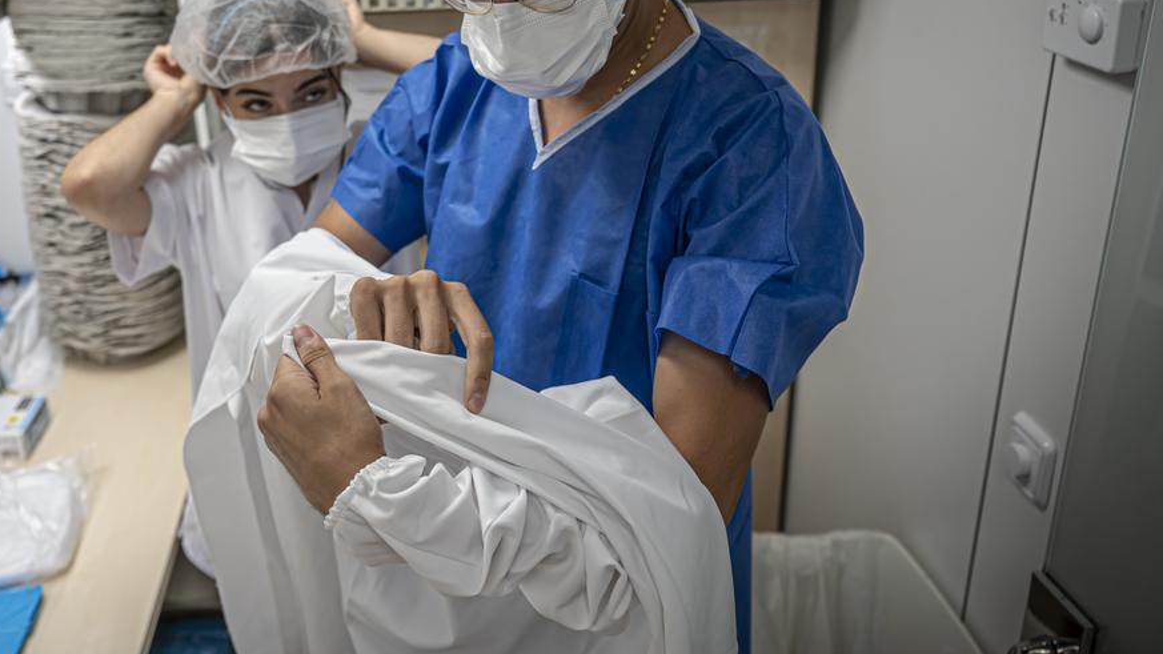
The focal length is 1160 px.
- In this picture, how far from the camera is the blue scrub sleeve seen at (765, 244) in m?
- ~0.884 m
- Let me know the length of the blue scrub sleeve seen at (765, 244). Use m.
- ~0.217 m
